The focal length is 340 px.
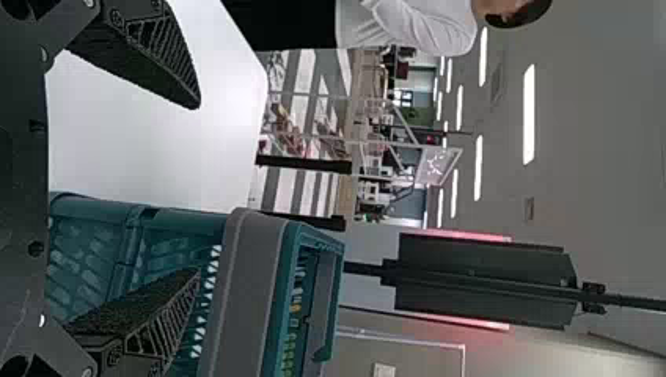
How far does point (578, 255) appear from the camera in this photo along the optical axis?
8.962 ft

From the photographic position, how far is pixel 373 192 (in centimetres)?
547.0

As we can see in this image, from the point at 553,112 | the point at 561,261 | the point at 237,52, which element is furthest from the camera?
the point at 553,112

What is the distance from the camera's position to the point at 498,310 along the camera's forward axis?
1.40 metres

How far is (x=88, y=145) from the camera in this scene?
1.135 feet

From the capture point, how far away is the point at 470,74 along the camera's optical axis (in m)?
6.04

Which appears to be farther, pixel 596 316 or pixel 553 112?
pixel 553 112

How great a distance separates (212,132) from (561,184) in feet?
11.47

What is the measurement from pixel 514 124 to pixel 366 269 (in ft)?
13.29

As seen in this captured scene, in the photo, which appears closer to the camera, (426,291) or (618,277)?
(426,291)

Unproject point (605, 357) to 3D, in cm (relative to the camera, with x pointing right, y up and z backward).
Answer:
(149.4, -93.5, -184.8)

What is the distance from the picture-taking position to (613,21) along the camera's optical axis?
110.25 inches

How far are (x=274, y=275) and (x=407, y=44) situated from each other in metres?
1.21

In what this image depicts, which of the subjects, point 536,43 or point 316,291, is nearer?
point 316,291

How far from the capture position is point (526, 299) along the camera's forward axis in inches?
53.07

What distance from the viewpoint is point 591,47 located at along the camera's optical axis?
3058 mm

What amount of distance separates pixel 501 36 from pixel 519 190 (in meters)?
3.01

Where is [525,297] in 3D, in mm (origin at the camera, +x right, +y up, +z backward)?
(765, -440, -1343)

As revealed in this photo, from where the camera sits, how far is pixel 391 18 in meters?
1.14

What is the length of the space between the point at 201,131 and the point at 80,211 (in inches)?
11.09

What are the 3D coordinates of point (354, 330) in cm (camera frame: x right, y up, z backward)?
(12.4, -84.6, -199.8)

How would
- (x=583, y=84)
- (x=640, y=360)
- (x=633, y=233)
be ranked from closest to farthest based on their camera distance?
(x=640, y=360) → (x=633, y=233) → (x=583, y=84)

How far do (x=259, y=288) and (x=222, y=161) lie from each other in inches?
16.21
